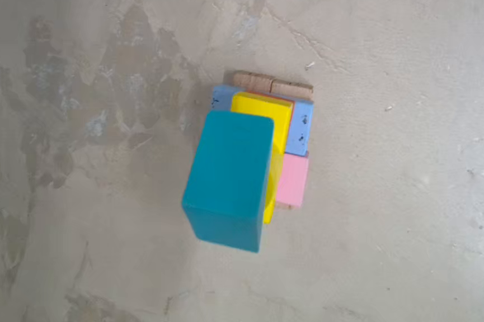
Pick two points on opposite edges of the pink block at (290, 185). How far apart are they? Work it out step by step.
True size ≈ 3.0 cm
Edges: (287, 208), (296, 156)
Apparent size = √((296 - 287)² + (208 - 156)²) = 53 px
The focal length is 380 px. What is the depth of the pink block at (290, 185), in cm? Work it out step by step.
Distance from the camera = focal length · true size / apparent size = 380 · 3.0 / 53 = 21.5 cm
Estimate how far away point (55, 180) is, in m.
0.308
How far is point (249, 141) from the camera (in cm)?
15.4
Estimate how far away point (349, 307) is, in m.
0.257
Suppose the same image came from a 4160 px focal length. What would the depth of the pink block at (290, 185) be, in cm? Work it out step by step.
Distance from the camera = focal length · true size / apparent size = 4160 · 3.0 / 53 = 235.5 cm
